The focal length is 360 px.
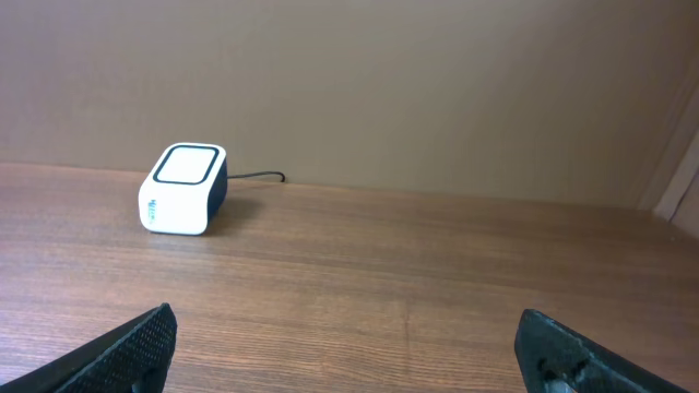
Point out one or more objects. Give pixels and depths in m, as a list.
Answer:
- paler slanted strip (679, 182): 0.591 m

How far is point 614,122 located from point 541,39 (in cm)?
19.3

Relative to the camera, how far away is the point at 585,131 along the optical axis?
0.584 metres

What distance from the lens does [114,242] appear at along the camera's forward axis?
0.438m

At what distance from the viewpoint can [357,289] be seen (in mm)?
391

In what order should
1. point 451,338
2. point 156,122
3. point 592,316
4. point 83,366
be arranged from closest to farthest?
1. point 83,366
2. point 451,338
3. point 592,316
4. point 156,122

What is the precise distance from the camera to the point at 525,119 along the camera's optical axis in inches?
22.83

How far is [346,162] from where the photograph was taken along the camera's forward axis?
0.625 metres

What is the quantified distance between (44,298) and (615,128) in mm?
807

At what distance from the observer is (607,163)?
60.6 centimetres

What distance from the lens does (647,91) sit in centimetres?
55.2

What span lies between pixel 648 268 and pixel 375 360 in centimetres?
41.3

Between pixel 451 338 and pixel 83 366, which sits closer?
pixel 83 366

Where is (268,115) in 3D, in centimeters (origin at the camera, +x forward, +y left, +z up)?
(59.3, 13.1, 13.4)

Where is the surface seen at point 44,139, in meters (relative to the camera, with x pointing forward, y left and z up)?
(0.627, 0.540, 0.100)

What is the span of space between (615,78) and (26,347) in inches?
31.24

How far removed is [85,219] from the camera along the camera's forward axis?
485 mm

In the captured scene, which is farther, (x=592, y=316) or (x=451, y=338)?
(x=592, y=316)
